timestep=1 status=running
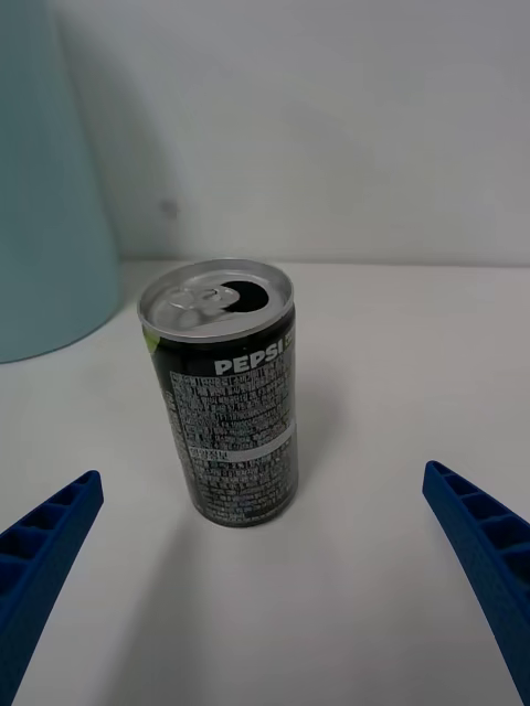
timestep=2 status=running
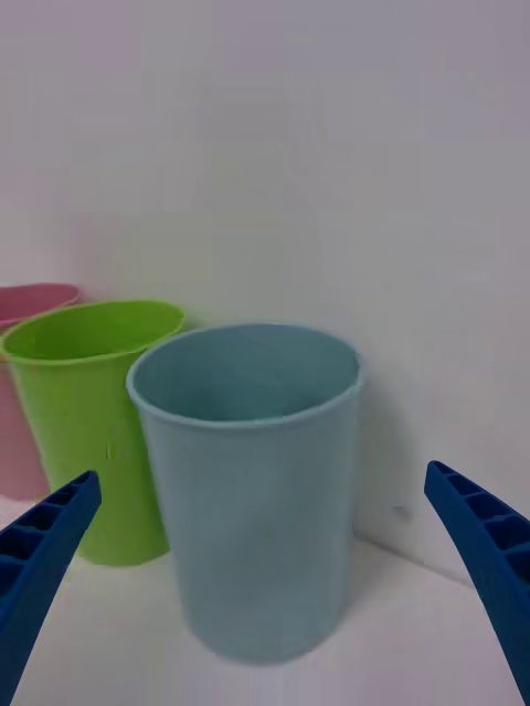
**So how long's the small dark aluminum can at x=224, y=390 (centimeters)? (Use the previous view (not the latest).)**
11.3 centimeters

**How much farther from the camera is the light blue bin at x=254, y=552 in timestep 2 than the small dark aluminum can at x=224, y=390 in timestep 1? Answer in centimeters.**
14.8 centimeters

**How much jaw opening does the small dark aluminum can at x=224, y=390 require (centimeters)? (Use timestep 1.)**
4.7 centimeters

